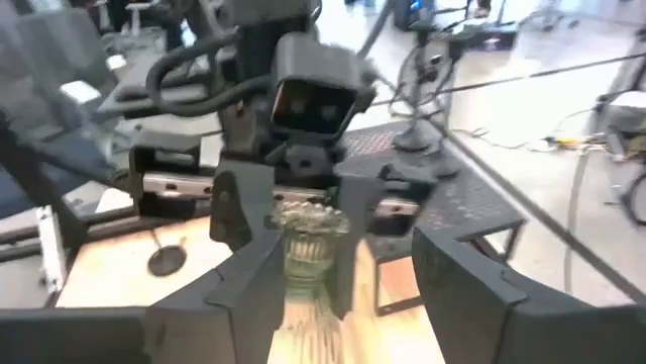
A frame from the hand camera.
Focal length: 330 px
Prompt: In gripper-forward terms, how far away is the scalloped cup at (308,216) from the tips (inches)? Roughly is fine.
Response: approximately 2 inches

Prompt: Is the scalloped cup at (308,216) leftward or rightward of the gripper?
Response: left

